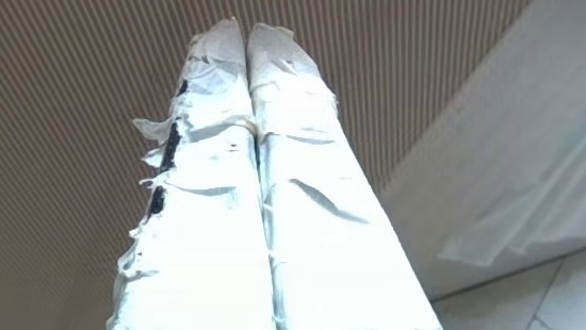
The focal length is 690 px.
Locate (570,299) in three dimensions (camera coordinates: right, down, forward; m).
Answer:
(0.451, 0.218, 1.251)

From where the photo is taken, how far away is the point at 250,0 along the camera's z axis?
11.96 inches

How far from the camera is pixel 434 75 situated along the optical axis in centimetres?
45.7

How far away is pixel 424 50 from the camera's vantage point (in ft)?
1.39

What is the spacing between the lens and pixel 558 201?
881mm

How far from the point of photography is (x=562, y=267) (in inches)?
50.83

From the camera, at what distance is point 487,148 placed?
2.002 ft

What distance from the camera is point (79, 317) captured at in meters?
0.51

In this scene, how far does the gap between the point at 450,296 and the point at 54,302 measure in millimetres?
783

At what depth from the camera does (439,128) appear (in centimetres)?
53.2

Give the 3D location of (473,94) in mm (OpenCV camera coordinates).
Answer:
(125, -52, 508)

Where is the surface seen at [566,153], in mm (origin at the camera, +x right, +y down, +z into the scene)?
(281, -15, 771)

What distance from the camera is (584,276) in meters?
1.31
